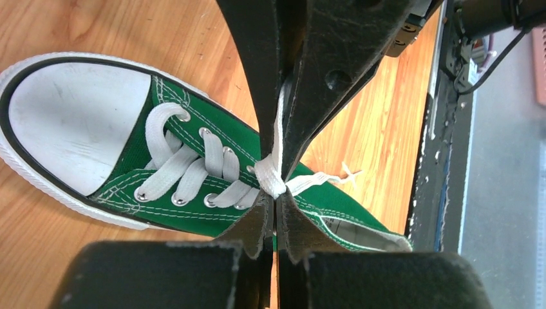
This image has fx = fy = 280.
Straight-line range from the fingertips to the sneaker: eight centimetres.
